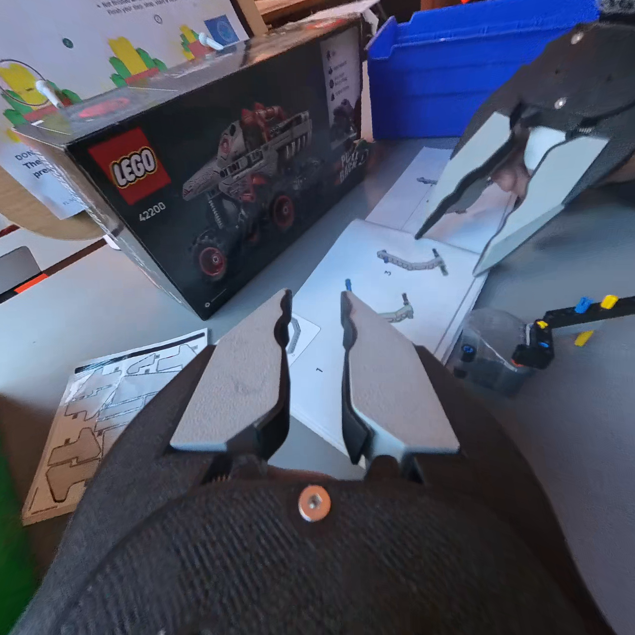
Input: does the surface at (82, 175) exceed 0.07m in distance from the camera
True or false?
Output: true
